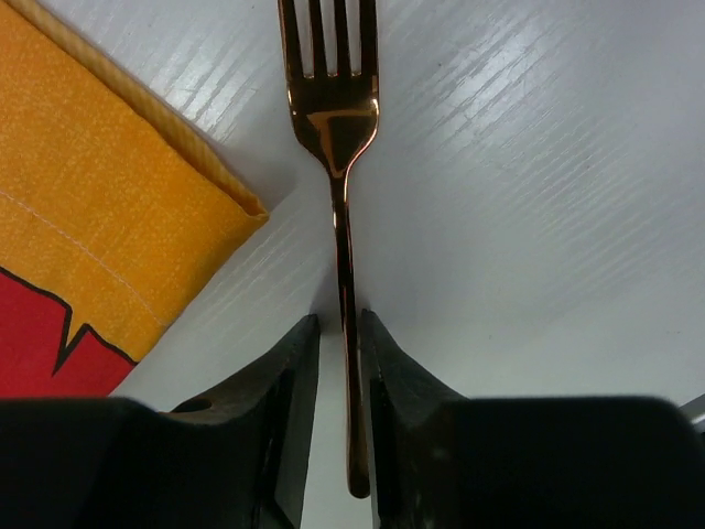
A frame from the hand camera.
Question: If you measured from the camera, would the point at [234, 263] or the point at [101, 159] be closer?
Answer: the point at [101, 159]

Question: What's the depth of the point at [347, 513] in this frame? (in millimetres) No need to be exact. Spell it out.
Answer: two hundred five millimetres

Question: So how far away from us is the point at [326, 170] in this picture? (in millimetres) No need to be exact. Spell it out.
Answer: one hundred twenty-one millimetres

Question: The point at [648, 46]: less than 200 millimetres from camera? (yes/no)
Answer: yes

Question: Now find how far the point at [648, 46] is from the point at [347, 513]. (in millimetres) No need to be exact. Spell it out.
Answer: two hundred thirteen millimetres

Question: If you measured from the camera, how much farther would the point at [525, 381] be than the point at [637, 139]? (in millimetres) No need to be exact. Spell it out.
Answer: forty-three millimetres

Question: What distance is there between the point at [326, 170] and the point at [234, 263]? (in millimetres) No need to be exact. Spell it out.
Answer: forty-four millimetres

